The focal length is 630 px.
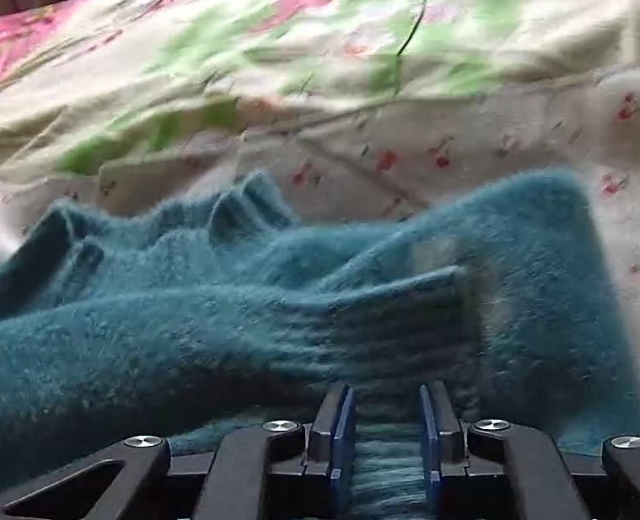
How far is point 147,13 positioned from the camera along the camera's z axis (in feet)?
2.408

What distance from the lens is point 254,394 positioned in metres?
0.147

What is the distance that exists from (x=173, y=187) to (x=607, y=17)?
0.868ft

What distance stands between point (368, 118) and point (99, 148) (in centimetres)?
18.2

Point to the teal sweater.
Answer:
[194,329]

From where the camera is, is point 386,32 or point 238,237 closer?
point 238,237

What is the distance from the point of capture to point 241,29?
55.4 centimetres

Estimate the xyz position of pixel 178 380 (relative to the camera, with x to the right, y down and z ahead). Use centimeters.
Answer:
(-3.5, 3.0, 15.2)

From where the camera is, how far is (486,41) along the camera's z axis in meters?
0.339

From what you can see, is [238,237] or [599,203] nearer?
[599,203]

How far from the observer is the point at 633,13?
31.4 centimetres

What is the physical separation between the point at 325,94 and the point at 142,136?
117mm

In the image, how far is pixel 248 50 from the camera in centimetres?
43.0

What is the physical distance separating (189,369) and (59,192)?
261 millimetres

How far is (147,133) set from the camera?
1.209 feet

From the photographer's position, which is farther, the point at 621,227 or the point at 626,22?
the point at 626,22

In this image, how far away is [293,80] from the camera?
360mm

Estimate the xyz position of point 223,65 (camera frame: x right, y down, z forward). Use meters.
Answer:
(-0.070, -0.135, 0.423)
